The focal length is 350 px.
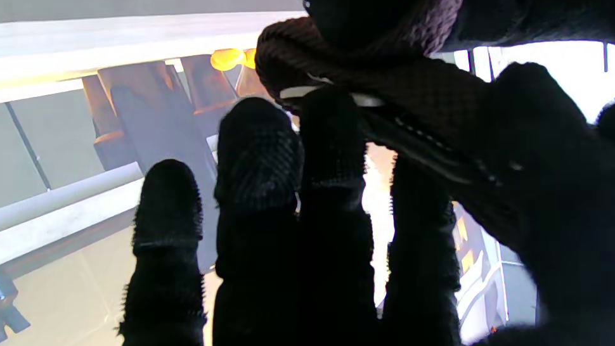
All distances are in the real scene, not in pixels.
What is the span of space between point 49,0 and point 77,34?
0.037 metres

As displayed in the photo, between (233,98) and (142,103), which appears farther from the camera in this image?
(233,98)

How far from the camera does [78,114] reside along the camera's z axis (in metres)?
0.351

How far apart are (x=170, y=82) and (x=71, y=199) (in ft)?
0.560

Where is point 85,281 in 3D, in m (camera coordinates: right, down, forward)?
(-0.215, 0.105, 0.339)

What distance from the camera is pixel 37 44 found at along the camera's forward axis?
33.4 cm

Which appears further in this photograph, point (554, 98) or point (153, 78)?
point (153, 78)

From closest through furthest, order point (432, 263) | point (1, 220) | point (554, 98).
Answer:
point (554, 98)
point (432, 263)
point (1, 220)

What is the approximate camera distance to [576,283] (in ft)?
0.178

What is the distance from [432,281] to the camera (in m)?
0.110

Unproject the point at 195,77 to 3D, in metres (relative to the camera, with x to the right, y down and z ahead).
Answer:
(-0.142, -0.121, 0.444)

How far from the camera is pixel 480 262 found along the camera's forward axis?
3.526ft

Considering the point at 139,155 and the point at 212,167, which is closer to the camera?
the point at 139,155

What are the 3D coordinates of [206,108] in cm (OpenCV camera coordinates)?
(-13.0, -8.3, 45.0)

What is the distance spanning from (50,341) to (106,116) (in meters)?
0.219

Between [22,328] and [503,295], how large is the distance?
4.333 feet

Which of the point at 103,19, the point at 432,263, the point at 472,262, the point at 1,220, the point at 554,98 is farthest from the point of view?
the point at 472,262

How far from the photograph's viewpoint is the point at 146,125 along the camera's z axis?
395mm

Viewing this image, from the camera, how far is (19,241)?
0.309 meters

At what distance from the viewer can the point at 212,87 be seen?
459mm

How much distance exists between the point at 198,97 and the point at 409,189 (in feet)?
1.263

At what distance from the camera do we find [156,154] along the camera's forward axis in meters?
0.400

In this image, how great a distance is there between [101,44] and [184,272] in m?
0.362
